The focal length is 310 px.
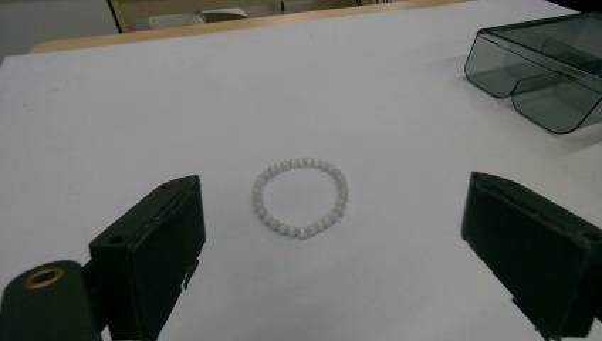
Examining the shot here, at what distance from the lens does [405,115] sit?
0.897 feet

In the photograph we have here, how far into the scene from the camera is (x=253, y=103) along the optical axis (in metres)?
0.280

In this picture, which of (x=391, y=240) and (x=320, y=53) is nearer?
(x=391, y=240)

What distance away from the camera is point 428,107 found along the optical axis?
0.935 ft

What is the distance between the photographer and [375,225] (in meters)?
0.188

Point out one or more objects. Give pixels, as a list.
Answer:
- bead bracelet [301,196]

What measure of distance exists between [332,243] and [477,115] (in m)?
0.197

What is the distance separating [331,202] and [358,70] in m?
0.191

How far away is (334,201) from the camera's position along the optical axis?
0.201 m

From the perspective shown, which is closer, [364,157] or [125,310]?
[125,310]

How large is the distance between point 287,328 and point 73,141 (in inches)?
8.44

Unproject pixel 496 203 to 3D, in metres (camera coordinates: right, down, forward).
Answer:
(0.050, 0.009, 0.079)

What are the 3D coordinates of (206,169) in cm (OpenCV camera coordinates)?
(-6.7, -0.1, 21.7)

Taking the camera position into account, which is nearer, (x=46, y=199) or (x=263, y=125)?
(x=46, y=199)

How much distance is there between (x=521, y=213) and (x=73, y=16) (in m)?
1.453

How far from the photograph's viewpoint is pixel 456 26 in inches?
17.35

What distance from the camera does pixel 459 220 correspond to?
193 mm

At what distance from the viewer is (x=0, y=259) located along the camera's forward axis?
165 mm
